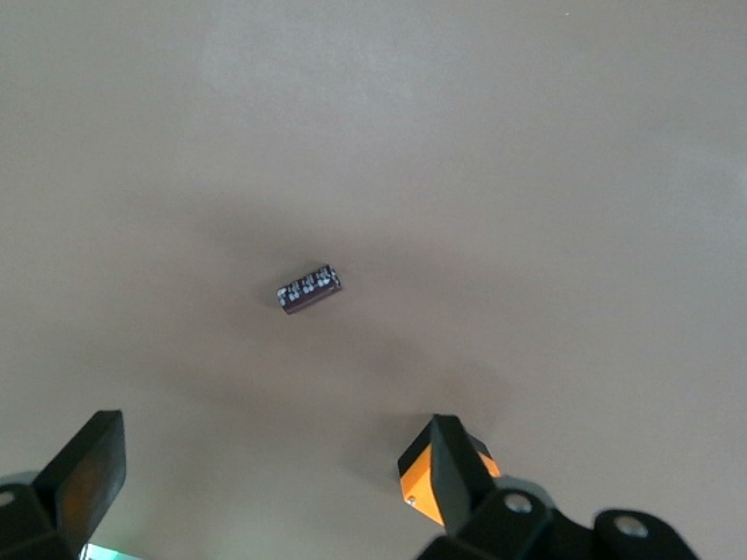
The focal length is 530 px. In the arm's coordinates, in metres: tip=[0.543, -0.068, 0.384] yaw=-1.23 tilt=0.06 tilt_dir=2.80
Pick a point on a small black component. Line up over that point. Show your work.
Small black component: pixel (321, 283)
Spot straight below the gripper: (317, 234)
Offset right in the picture ≈ 0.004 m
Offset up in the picture ≈ -0.047 m
Picture right, in the arm's axes = (cos(yaw), sin(yaw)) = (cos(-1.23), sin(-1.23)) = (0.334, -0.942)
Picture up, in the arm's axes = (-sin(yaw), cos(yaw)) = (0.942, 0.334)
Move = offset right · picture right + offset up · picture up = 0.004 · (0.334, -0.942) + (-0.047) · (0.942, 0.334) = (-0.043, -0.019) m
Target = tip + move = (0.543, -0.068) + (-0.043, -0.019) = (0.500, -0.087) m
Length of the move = √((-0.043)² + (-0.019)²) = 0.047 m
Lined up before moving (within 0.02 m)? 0.047 ≥ 0.02, so no
